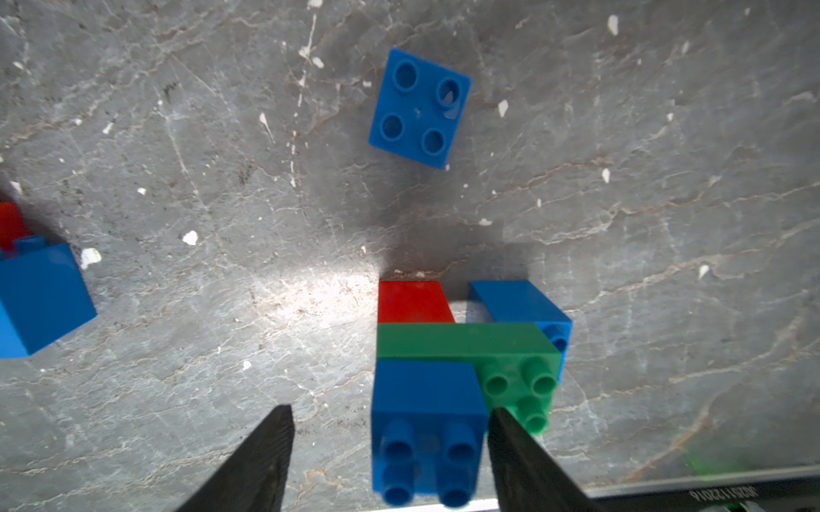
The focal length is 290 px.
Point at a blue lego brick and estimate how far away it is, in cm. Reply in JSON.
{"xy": [423, 94], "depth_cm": 10.5}
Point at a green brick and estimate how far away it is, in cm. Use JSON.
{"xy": [511, 353], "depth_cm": 9.4}
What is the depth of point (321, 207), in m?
0.137
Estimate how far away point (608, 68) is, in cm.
12.2
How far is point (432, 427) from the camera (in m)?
0.076
